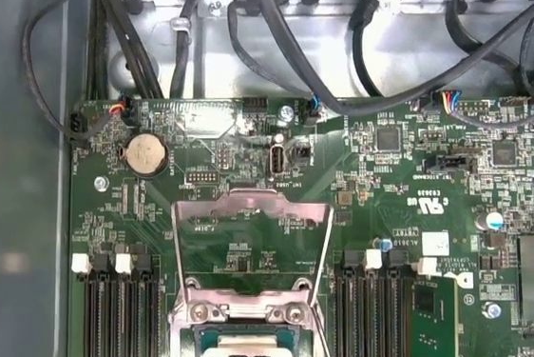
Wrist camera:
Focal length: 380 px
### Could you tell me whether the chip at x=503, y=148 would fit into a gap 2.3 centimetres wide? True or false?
true

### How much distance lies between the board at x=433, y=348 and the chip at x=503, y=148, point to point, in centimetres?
10.7 centimetres

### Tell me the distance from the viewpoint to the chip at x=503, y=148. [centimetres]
18.7 centimetres

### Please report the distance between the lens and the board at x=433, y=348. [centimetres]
16.2 centimetres

